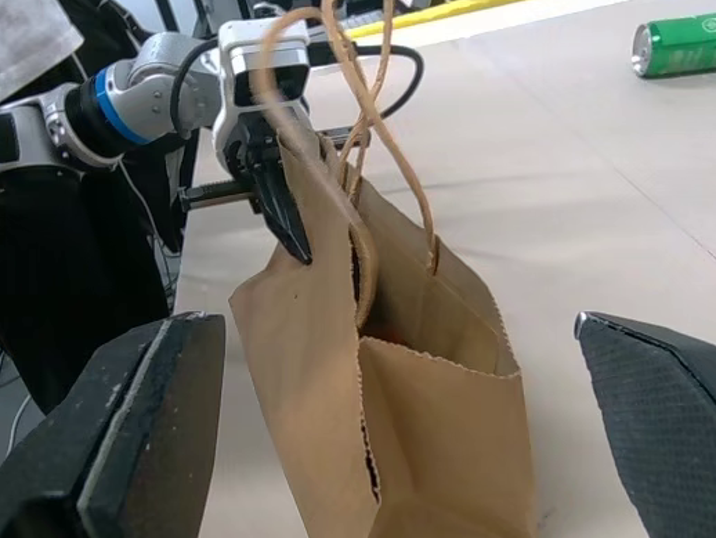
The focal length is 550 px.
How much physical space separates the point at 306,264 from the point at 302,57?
115 millimetres

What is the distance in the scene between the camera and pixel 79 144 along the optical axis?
40.7 centimetres

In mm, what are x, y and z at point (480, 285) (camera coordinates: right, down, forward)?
(50, 7, 225)

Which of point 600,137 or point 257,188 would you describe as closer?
point 257,188

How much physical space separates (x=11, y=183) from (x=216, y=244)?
16.2 centimetres

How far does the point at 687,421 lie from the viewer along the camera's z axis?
72mm

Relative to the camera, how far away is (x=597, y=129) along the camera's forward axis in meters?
0.513

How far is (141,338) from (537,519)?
223 mm

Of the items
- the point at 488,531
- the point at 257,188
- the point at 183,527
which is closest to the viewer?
the point at 183,527

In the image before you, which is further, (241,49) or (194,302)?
(194,302)

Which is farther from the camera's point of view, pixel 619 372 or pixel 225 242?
pixel 225 242

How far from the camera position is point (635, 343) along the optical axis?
0.083 metres

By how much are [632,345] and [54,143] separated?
438 millimetres

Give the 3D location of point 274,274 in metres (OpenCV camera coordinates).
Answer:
(-0.047, 0.003, 0.304)

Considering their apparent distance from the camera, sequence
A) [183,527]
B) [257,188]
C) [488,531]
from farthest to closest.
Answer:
[257,188]
[488,531]
[183,527]

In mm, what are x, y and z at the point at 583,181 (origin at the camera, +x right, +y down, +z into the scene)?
(187, -72, 455)

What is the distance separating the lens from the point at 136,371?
0.069 m

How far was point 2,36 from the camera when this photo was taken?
52.8cm

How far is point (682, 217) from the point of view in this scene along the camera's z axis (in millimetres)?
399

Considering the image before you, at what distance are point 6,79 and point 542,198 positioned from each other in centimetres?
52.1

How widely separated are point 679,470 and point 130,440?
7.0cm

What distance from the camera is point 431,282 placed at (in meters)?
0.233

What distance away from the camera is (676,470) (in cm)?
7.4
